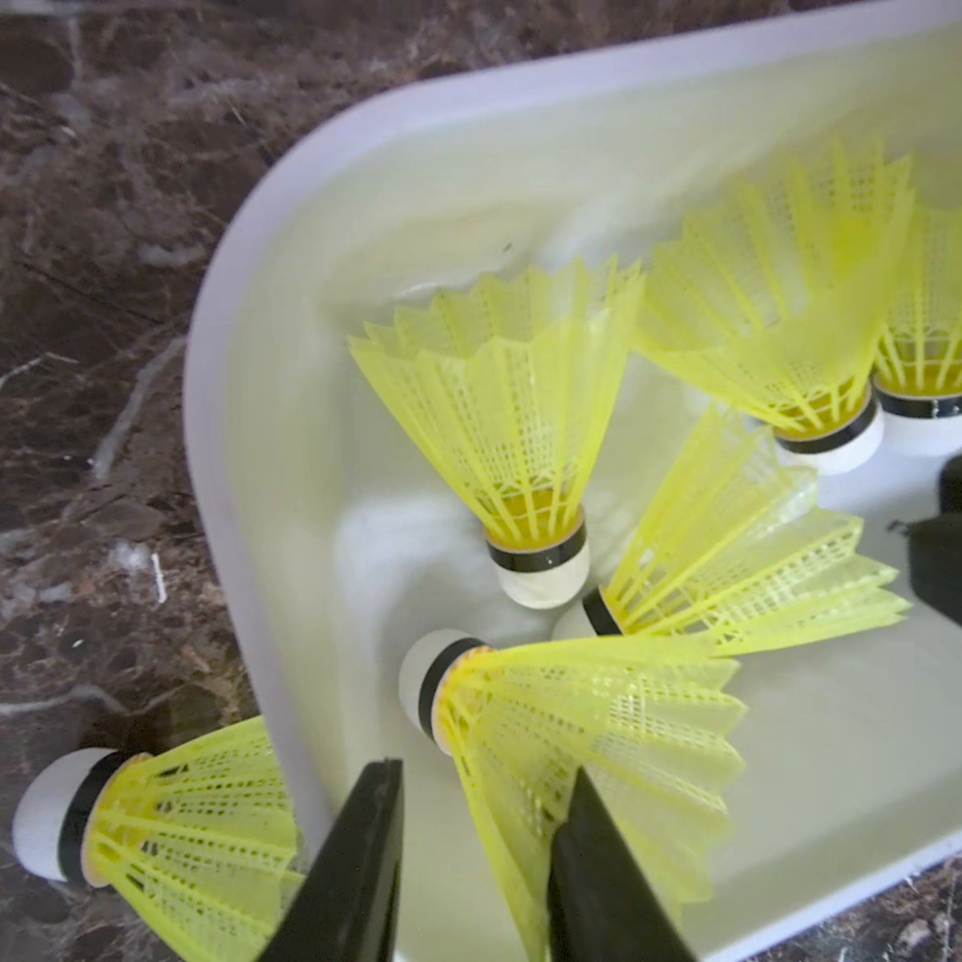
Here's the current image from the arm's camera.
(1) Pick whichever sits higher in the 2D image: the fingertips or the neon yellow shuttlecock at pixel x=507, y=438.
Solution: The neon yellow shuttlecock at pixel x=507, y=438.
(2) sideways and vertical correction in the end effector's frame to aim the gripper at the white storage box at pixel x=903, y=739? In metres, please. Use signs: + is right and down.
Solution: (0.115, 0.034)
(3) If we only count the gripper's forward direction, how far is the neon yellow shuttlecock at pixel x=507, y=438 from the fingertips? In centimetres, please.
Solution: 4.2
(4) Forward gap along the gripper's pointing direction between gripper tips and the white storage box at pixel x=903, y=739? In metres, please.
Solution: 0.036
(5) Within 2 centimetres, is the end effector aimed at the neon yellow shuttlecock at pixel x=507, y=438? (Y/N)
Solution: N.
